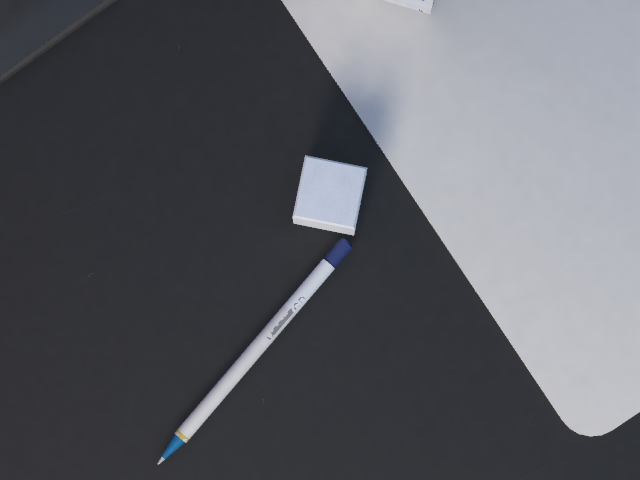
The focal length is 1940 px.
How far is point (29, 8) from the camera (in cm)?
89.5
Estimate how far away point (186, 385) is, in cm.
88.6
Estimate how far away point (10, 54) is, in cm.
89.3
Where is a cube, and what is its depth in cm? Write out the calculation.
Position in the image: (329, 195)
Endpoints: (322, 228), (336, 161)
Apparent size = √((336 − 322)² + (228 − 161)²) = 68 px
Physical size ≈ 3.0 cm
Depth = focal length × physical size / apparent size = 1940 × 3.0 / 68 = 85.6 cm
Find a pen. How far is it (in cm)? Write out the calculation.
Position in the image: (258, 346)
Endpoints: (158, 464), (347, 242)
Apparent size = √((347 − 158)² + (464 − 242)²) = 292 px
Physical size ≈ 13.2 cm
Depth = focal length × physical size / apparent size = 1940 × 13.2 / 292 = 87.7 cm
